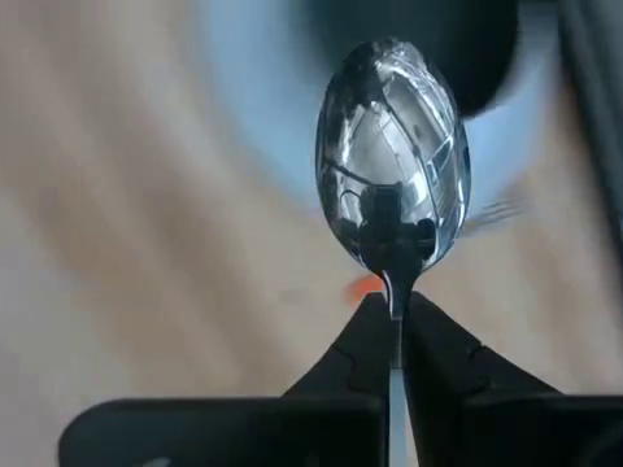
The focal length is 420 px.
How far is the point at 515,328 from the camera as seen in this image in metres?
0.35

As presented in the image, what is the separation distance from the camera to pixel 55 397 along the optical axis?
237 mm

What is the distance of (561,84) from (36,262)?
15.79 inches

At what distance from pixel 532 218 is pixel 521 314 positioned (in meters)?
0.08

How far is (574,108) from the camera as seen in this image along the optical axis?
13.88 inches

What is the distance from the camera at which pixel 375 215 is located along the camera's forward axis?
0.10 m

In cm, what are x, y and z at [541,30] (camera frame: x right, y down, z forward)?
(18.7, -16.6, 32.6)

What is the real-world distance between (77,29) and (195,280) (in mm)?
146

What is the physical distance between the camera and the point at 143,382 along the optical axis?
0.25 meters

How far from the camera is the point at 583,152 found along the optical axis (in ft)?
1.18

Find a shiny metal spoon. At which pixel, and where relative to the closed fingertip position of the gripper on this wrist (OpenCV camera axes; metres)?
(388, 143), offset (-0.003, -0.040, -0.012)

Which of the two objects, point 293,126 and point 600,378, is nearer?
point 293,126

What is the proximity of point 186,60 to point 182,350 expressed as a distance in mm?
169

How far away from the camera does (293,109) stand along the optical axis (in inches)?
10.53

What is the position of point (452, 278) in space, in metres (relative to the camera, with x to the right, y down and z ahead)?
(0.110, 0.035, 0.321)

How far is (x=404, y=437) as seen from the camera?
12.43 inches

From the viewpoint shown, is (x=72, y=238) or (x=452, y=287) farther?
(x=452, y=287)
